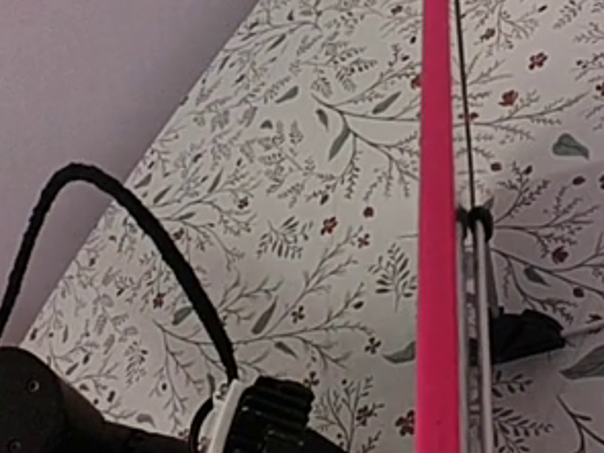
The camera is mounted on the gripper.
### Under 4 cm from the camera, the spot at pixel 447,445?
No

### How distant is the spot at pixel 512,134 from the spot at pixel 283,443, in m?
That's roughly 0.323 m.

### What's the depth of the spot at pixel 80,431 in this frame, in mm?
Roughly 276 mm.

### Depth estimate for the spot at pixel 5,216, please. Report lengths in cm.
84.9 cm, roughly.

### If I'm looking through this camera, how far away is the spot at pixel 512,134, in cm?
48.5 cm.

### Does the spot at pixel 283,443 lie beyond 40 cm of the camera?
No

